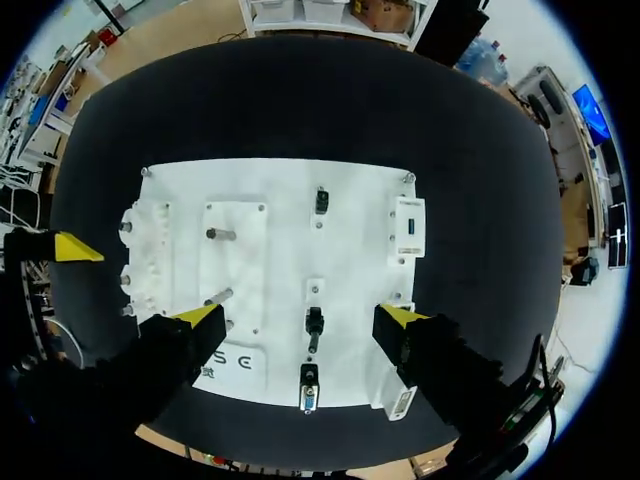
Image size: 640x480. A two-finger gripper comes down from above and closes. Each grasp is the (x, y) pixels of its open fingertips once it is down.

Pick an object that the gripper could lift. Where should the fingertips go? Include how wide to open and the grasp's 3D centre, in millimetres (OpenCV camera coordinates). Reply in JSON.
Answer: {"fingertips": [[291, 325], [337, 321]], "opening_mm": 32, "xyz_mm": [4, 63, 140]}

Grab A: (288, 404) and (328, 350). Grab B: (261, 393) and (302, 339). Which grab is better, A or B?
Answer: A

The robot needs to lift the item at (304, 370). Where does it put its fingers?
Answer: [[287, 380], [329, 382]]

